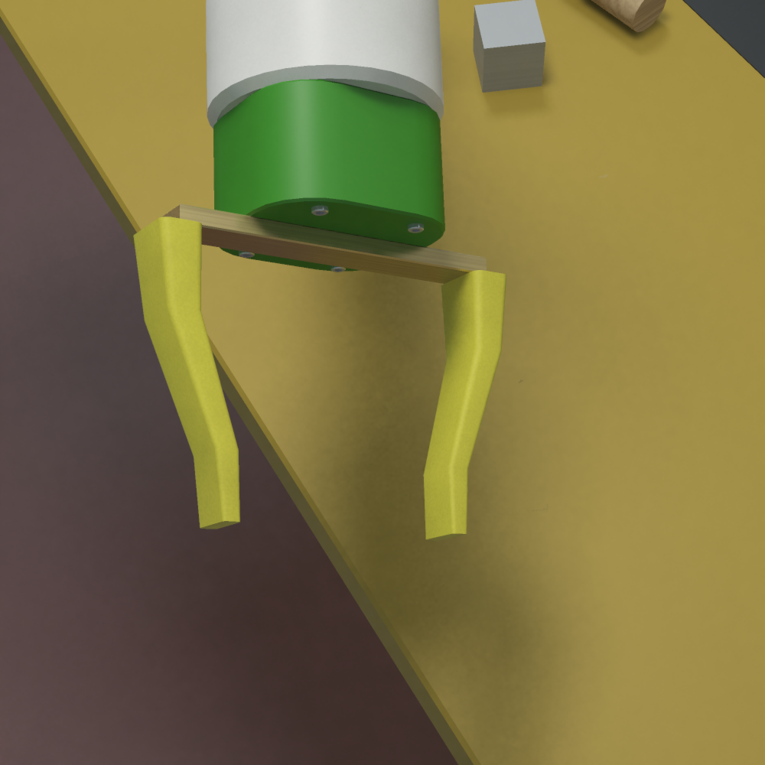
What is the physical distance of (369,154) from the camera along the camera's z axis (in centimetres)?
45.5

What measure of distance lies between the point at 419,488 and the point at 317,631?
89.5 centimetres

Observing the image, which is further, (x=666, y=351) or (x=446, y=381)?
(x=666, y=351)

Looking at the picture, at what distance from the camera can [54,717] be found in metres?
1.47

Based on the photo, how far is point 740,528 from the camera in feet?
2.05

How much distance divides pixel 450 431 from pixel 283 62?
124 millimetres

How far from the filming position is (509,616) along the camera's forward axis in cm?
60.8

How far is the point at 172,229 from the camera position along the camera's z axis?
1.426 feet

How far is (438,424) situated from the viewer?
0.49 metres

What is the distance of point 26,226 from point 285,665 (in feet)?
2.10

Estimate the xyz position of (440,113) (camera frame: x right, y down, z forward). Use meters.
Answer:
(0.018, -0.085, 0.485)

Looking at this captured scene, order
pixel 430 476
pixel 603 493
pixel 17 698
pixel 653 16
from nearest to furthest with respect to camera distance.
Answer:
pixel 430 476 < pixel 603 493 < pixel 653 16 < pixel 17 698

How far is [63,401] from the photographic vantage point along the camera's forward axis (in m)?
1.67

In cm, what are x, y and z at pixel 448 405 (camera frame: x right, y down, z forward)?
(2.1, 0.7, 49.0)

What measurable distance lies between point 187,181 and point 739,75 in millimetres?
278

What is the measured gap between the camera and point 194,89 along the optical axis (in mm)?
769

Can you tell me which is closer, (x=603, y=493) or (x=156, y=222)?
(x=156, y=222)

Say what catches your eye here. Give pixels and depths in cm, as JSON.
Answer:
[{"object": "block", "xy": [509, 45], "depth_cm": 73.8}]
